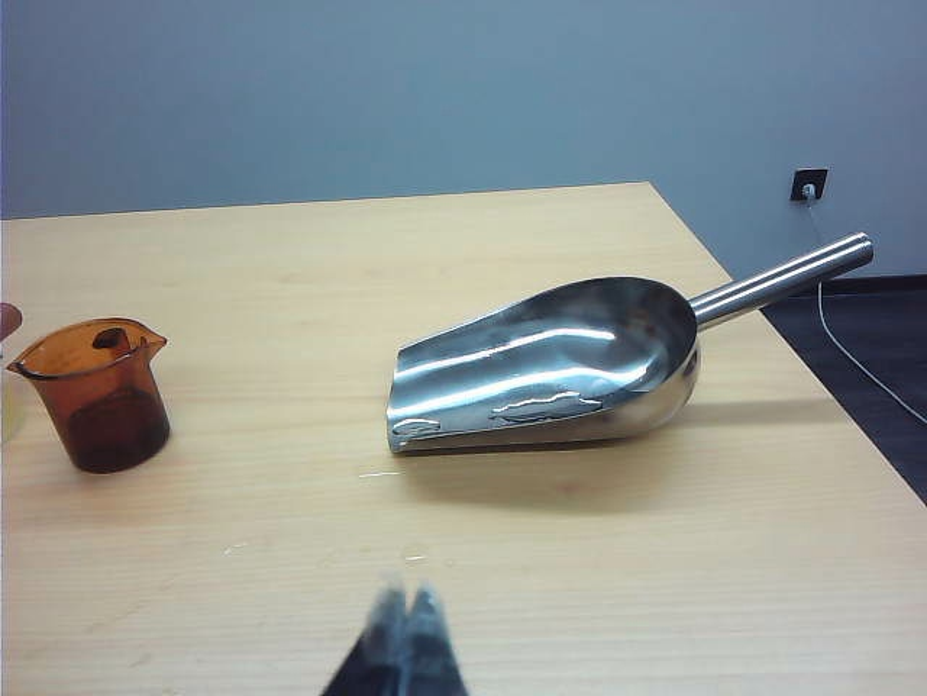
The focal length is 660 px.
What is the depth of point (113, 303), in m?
0.511
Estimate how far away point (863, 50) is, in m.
1.710
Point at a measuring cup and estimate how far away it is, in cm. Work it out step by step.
Location: (89, 370)
Edges: (68, 326), (155, 453)
Size in the image = sqrt((155 - 68)^2 + (453 - 326)^2) = 154 px
Physical size ≈ 8.0 cm
Distance from the camera = focal length * physical size / size in the image = 660 * 8.0 / 154 = 34.3 cm
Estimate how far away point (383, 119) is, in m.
1.680
